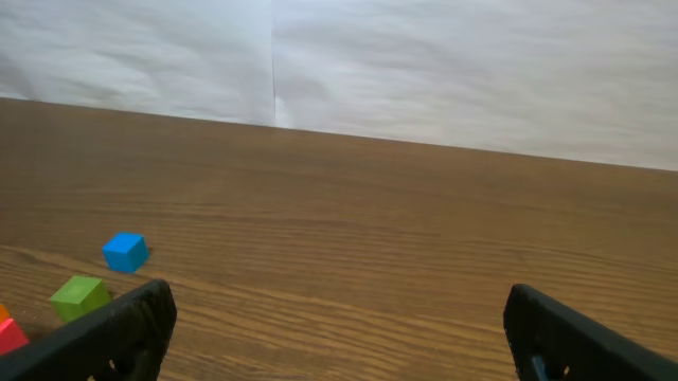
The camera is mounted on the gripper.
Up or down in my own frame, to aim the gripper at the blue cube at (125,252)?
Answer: down
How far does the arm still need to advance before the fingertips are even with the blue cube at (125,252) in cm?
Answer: 17.9
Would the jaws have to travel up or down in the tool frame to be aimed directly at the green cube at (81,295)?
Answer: down
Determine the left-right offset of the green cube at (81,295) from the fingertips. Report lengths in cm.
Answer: left: 20.5
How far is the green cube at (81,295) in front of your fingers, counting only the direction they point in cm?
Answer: 12.4
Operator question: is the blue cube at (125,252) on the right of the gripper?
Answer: no
